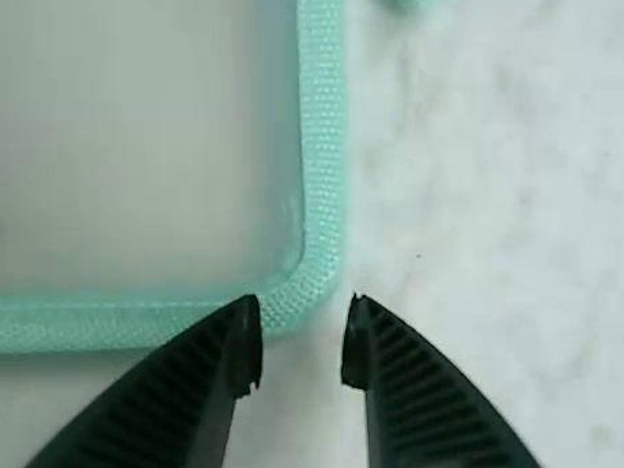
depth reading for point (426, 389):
0.104 m
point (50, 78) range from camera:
0.162 m
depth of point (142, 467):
0.089 m
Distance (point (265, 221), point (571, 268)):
0.079 m
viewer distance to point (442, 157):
0.161 m
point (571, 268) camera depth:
0.157 m
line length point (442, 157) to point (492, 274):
0.033 m
